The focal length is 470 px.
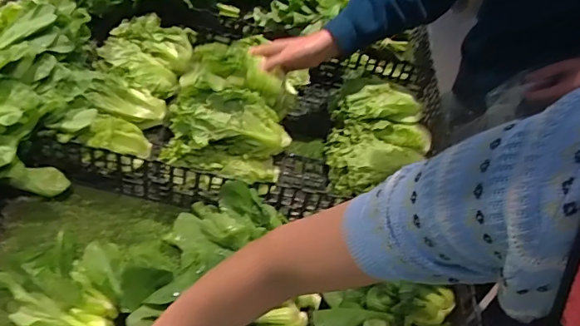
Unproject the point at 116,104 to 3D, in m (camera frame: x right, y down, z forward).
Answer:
(-0.341, -0.115, 0.919)

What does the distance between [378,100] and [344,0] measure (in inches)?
14.16

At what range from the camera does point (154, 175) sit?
0.80 meters

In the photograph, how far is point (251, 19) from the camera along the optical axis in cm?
115.4

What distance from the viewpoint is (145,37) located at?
3.388ft

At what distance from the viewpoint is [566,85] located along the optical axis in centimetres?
78.4

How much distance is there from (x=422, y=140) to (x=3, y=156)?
775mm

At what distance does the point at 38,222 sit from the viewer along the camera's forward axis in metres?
0.77

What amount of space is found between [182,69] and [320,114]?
13.43 inches

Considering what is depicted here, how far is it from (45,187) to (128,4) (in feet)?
1.65

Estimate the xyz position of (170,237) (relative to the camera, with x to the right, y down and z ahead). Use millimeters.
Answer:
(-199, 124, 781)

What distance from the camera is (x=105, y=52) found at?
966mm

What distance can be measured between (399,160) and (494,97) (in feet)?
0.67

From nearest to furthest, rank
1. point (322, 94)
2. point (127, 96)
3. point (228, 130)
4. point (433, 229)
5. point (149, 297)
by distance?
point (433, 229), point (149, 297), point (228, 130), point (127, 96), point (322, 94)

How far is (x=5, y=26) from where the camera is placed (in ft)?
2.92

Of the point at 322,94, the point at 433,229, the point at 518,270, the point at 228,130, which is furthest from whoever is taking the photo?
the point at 322,94

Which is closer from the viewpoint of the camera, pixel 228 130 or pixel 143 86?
pixel 228 130

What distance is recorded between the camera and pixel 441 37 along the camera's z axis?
131.5cm

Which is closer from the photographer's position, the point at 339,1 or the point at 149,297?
the point at 149,297

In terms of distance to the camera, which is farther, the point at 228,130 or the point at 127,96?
the point at 127,96

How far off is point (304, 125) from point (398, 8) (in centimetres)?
33.7

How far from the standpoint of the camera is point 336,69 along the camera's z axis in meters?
1.14

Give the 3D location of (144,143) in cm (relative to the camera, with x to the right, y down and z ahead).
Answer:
(-26.4, -3.5, 84.7)
